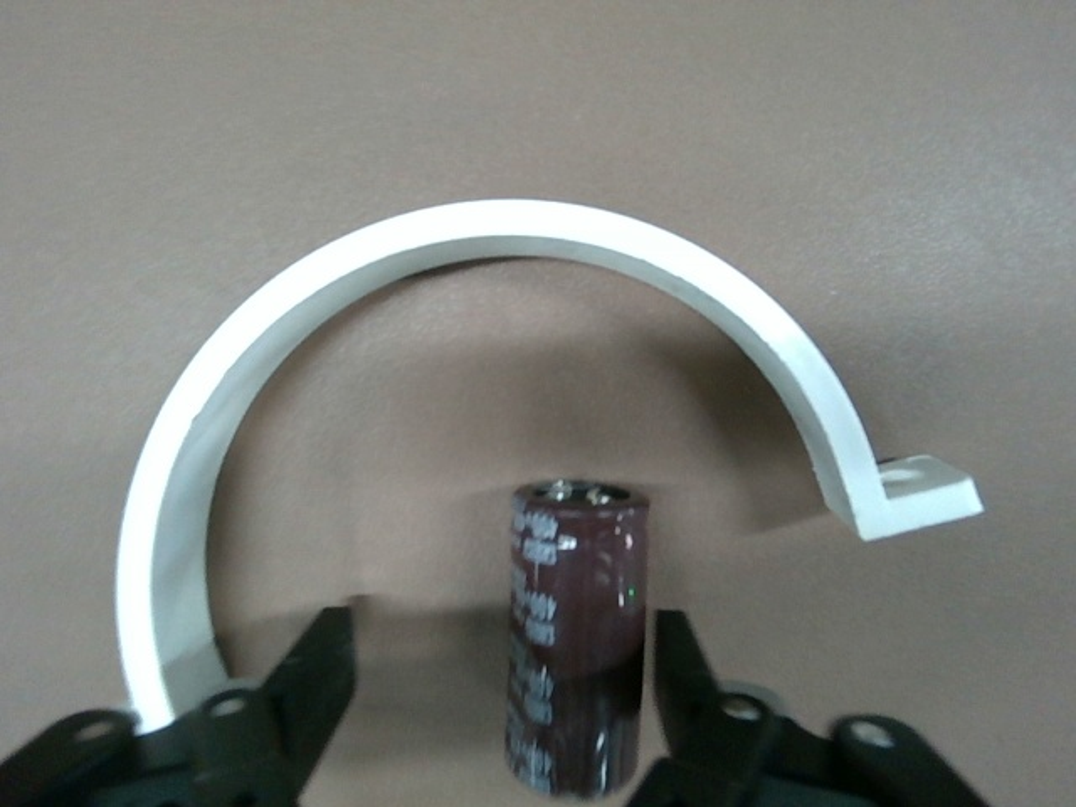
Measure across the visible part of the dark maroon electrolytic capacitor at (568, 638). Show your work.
Real size ≈ 2.7 cm
Endpoints: (509, 637), (642, 641)
Apparent size = √((642 − 509)² + (641 − 637)²) = 133 px
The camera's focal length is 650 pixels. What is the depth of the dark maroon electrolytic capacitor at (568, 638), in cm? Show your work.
Depth = focal length × real size ÷ apparent size = 650 × 2.7 ÷ 133 = 13.2 cm
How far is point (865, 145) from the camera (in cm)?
15.0
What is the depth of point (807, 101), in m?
0.149
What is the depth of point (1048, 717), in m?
0.160
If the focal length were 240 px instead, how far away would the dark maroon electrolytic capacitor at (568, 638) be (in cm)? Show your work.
Depth = focal length × real size ÷ apparent size = 240 × 2.7 ÷ 133 = 4.9 cm
